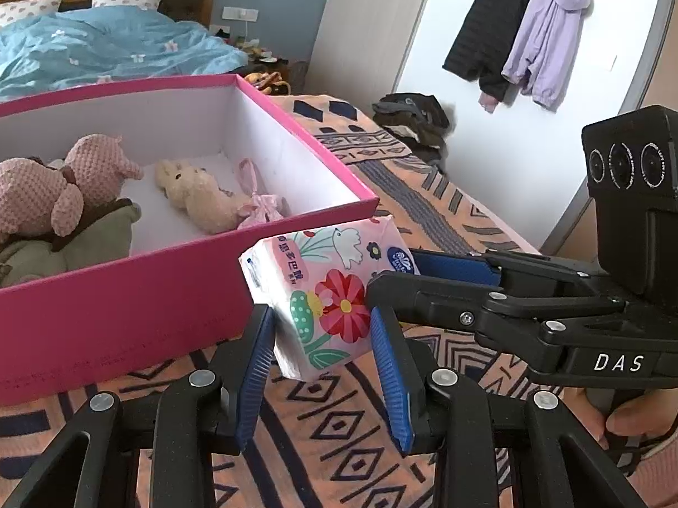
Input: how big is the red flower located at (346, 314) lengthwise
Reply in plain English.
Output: Probably 1.1 inches.
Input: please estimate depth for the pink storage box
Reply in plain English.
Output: 14.2 inches or so.
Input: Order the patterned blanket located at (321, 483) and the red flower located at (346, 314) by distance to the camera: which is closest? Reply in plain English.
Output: Going with the red flower.
